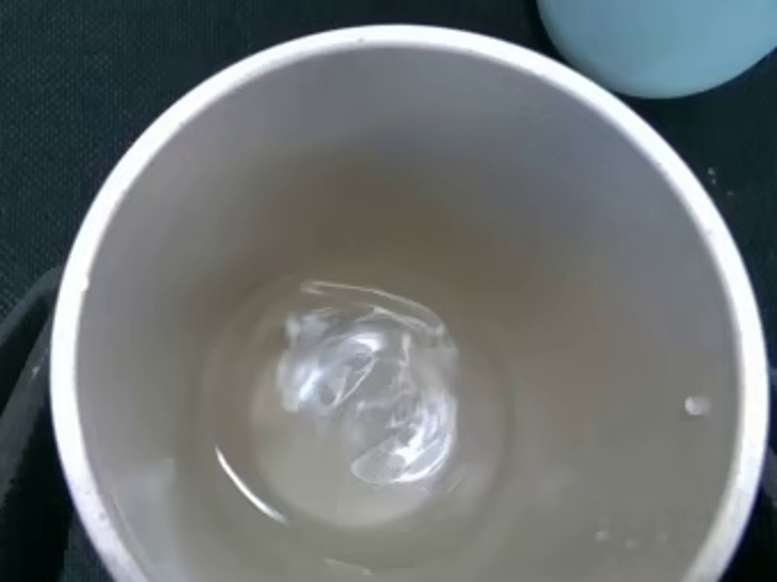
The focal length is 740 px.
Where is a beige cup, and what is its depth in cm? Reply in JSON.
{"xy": [601, 253], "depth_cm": 9.7}
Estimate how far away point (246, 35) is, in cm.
20.0
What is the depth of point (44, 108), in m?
0.193
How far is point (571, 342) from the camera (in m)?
0.108
